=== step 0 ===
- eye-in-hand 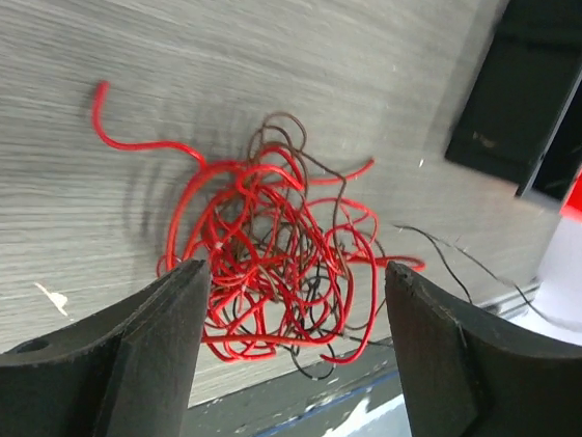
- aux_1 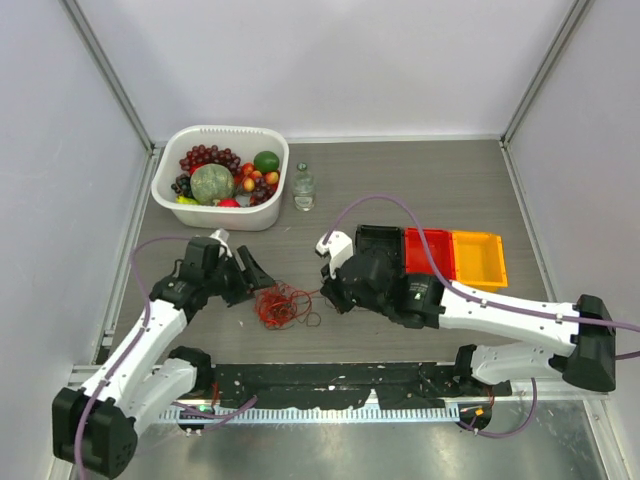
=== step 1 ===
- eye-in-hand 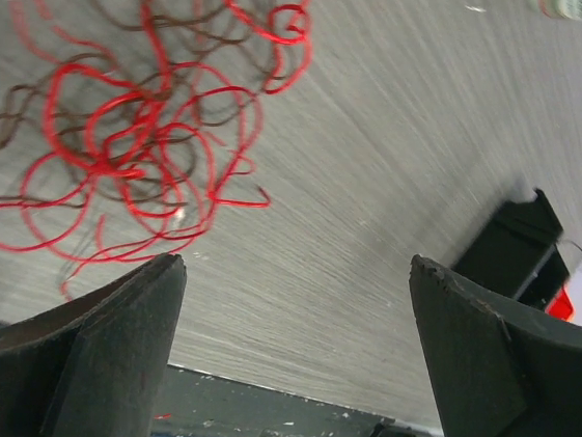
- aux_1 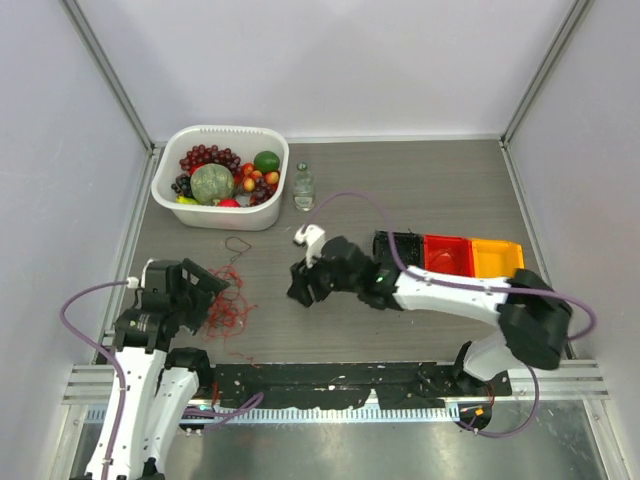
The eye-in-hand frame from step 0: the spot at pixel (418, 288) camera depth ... 4 inches
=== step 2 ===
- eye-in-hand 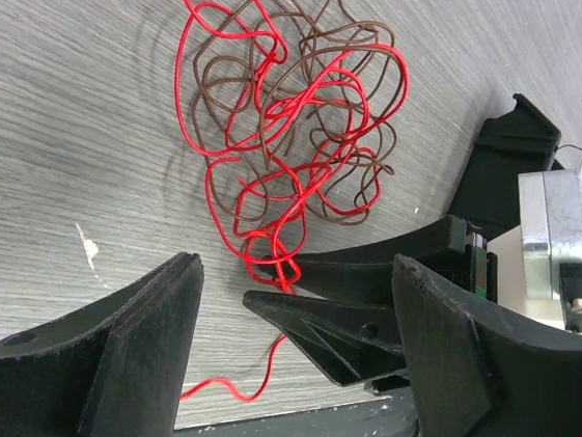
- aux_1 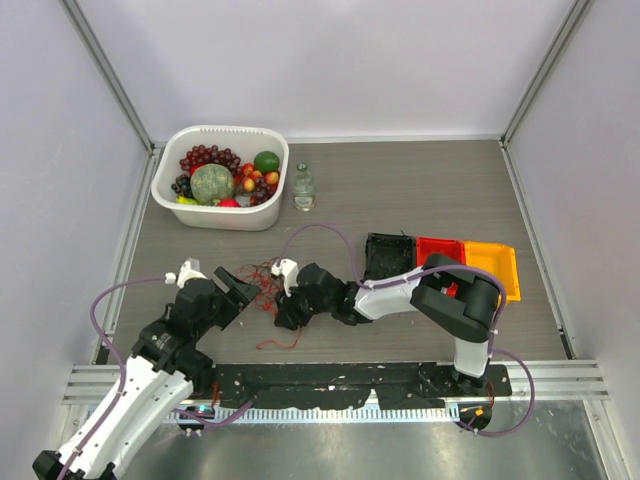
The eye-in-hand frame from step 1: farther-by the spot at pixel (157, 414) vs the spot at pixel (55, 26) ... 5 inches
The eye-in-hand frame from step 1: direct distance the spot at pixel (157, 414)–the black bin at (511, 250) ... 16 inches
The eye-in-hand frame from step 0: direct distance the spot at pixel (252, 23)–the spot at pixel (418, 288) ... 6 inches
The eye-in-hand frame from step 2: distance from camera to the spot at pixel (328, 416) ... 14 inches
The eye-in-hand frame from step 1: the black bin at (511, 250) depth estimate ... 18 inches
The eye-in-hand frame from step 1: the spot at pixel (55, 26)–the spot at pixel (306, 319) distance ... 11 inches
